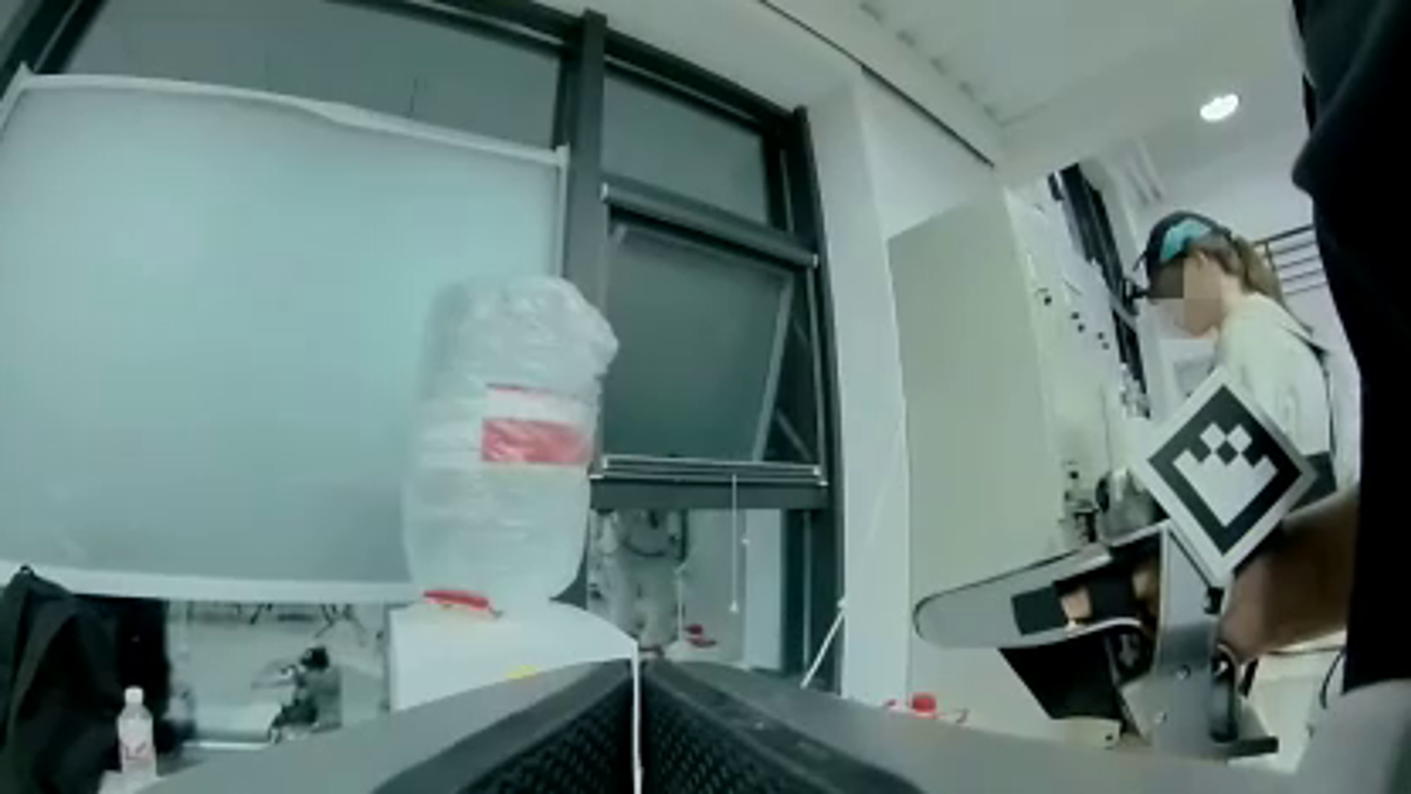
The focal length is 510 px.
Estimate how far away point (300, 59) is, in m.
1.242
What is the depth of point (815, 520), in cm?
172.5
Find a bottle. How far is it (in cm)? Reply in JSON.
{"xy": [500, 497], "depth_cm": 68.5}
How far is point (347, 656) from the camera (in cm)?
112.4
